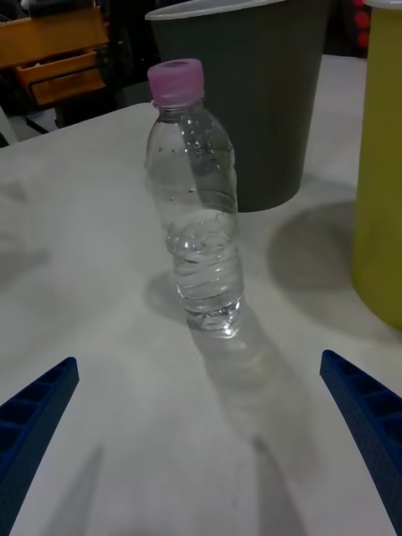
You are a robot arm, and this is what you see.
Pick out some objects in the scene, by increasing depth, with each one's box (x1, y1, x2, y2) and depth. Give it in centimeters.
clear plastic water bottle: [147, 59, 244, 330]; 21.1 cm
yellow green bucket: [353, 0, 402, 329]; 27.1 cm
dark gray bucket: [147, 0, 329, 212]; 31.6 cm
orange wooden drawer: [0, 8, 108, 69]; 112.3 cm
orange wooden drawer: [16, 51, 105, 105]; 117.0 cm

